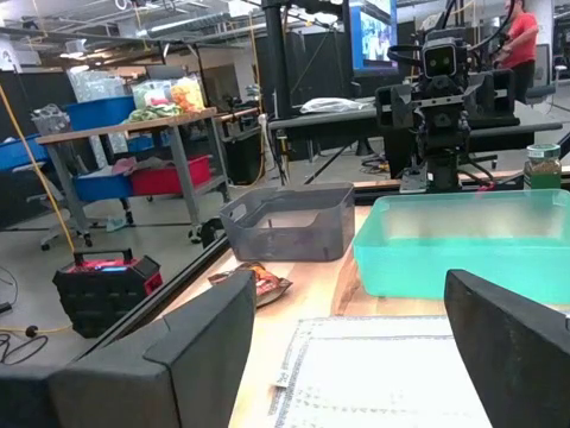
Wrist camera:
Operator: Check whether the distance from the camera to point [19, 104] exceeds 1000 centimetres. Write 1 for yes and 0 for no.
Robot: 0
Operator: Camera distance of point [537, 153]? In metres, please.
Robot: 0.539
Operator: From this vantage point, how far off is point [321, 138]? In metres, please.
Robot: 1.153
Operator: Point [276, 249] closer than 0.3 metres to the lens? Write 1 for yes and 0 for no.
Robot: 0
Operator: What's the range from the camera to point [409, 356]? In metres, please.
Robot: 0.337
